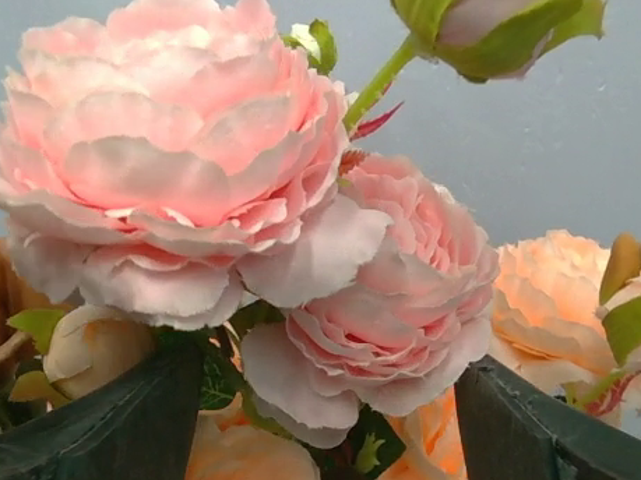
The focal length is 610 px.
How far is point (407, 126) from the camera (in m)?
0.478
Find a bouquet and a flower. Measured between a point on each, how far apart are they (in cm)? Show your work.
Bouquet: pixel (274, 246), depth ≈ 9.4 cm
Flower: pixel (162, 154), depth ≈ 9.3 cm
Difference in the image plane ≈ 2.2 cm
Depth difference = 9.4 − 9.3 = 0.1 cm
Total distance = √(difference in the image plane² + depth difference²) = √(2.2² + 0.1²) = 2.2 cm
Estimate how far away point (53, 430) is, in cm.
9.0
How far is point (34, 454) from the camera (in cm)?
7.9
